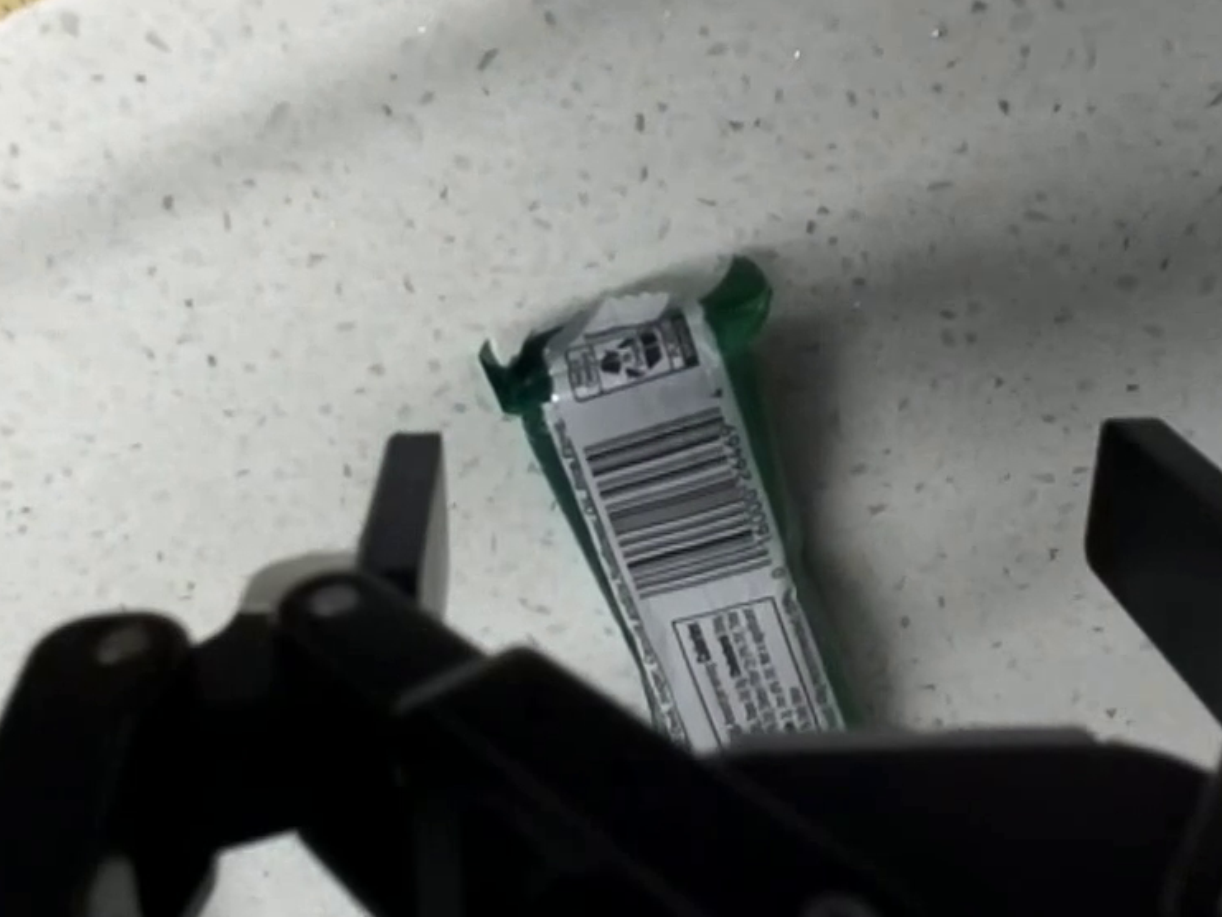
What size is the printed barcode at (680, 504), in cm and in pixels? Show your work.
Physical size ≈ 2.6 cm
Opposite edges: (609, 527), (747, 483)
Apparent size = √((747 - 609)² + (527 - 483)²) = 145 px
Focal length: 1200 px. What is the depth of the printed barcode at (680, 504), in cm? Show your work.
Depth = focal length × physical size / apparent size = 1200 × 2.6 / 145 = 21.5 cm
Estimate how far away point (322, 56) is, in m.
0.209
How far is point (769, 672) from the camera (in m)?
0.222
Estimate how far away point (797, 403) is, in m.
0.231
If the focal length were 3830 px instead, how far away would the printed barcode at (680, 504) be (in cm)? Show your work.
Depth = focal length × physical size / apparent size = 3830 × 2.6 / 145 = 68.7 cm
